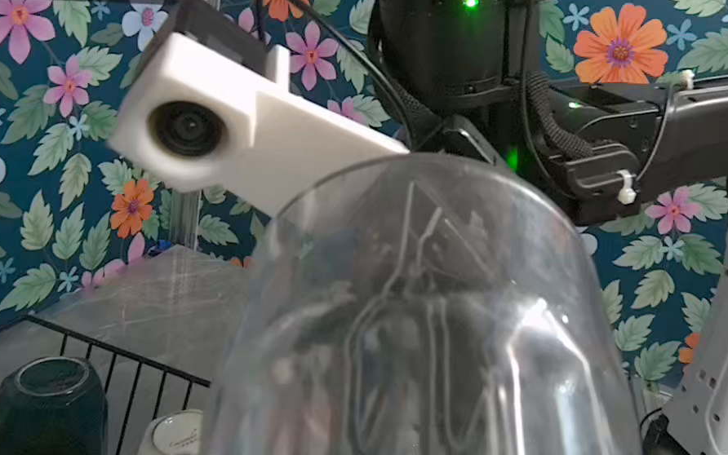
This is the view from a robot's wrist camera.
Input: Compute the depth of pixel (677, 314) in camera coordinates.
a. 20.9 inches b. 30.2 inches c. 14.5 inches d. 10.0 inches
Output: b. 30.2 inches
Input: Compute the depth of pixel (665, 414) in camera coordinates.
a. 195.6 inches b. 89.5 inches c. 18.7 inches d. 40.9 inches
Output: c. 18.7 inches
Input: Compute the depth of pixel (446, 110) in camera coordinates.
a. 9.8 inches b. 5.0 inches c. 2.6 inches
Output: a. 9.8 inches
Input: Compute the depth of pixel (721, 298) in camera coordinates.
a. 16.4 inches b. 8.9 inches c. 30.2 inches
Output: a. 16.4 inches
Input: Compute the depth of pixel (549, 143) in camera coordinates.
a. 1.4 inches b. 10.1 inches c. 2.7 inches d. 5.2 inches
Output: b. 10.1 inches
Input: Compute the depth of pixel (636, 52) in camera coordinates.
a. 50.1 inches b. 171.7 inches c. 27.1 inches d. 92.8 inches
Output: c. 27.1 inches
